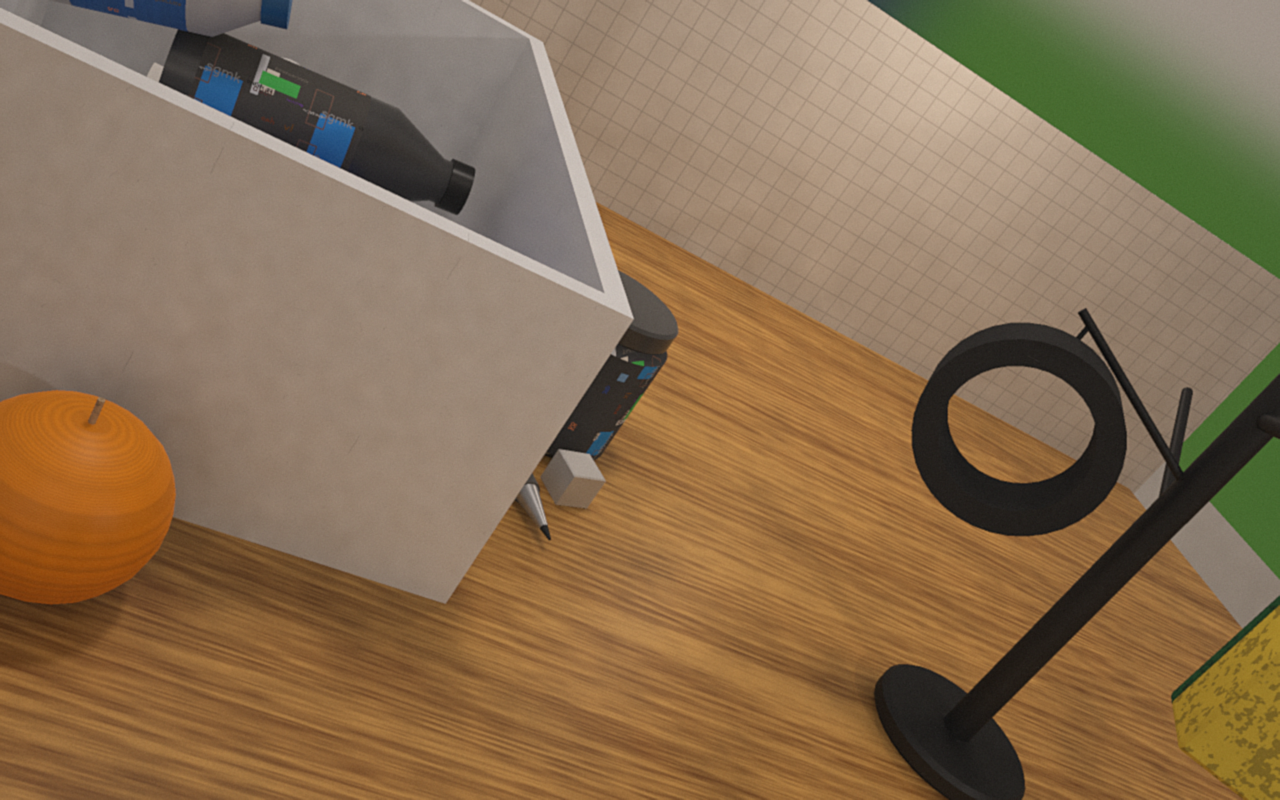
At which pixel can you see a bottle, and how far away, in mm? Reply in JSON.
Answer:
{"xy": [316, 117], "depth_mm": 598}

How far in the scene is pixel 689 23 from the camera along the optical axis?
3.526ft

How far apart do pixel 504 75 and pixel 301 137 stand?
223 mm

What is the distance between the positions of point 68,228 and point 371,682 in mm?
209

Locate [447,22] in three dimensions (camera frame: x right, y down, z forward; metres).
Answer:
(-0.130, -0.255, 0.759)

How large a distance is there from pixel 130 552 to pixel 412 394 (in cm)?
12.3

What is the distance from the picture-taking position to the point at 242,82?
22.95 inches

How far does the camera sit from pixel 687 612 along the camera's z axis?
635 millimetres

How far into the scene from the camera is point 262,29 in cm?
74.2

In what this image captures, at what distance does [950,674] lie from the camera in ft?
2.465

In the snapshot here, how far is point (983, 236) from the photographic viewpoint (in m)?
1.225

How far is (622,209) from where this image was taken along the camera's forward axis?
45.89 inches

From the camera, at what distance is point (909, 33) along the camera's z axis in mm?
1102

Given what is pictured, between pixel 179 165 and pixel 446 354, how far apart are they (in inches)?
4.75

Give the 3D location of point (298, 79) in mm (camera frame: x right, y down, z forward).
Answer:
(-182, -171, 599)

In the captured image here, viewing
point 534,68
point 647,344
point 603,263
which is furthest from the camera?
point 534,68

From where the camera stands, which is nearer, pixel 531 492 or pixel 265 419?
pixel 265 419
